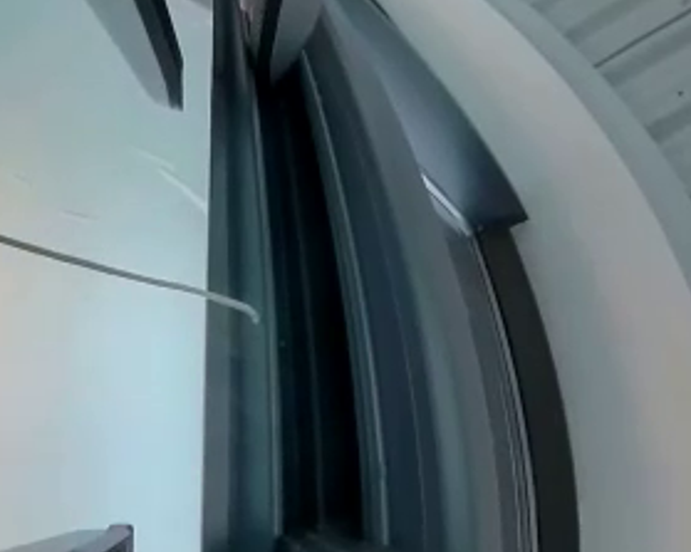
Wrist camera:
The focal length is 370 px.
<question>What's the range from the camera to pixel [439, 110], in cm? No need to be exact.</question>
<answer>61 centimetres.</answer>
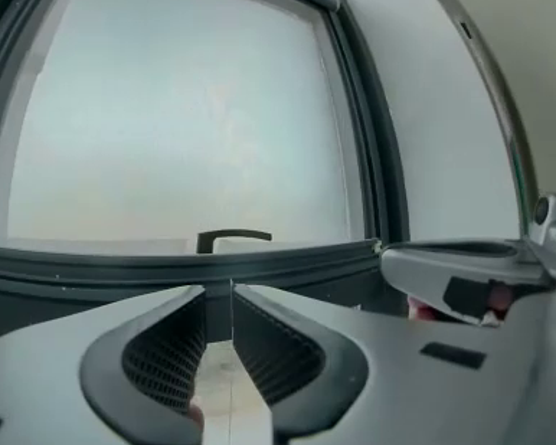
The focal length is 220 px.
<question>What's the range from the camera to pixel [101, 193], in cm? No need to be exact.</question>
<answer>27 centimetres.</answer>
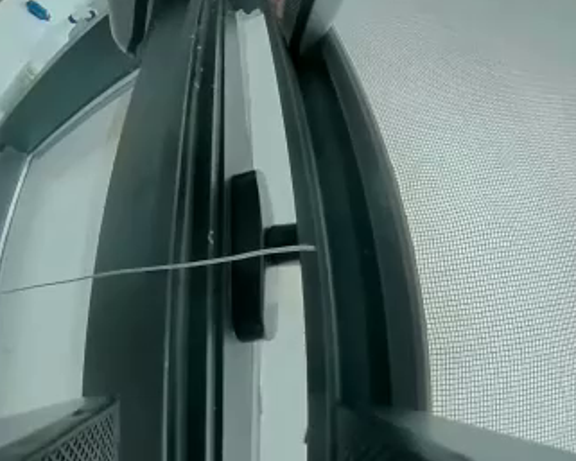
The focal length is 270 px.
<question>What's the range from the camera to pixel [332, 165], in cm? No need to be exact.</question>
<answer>11 centimetres.</answer>
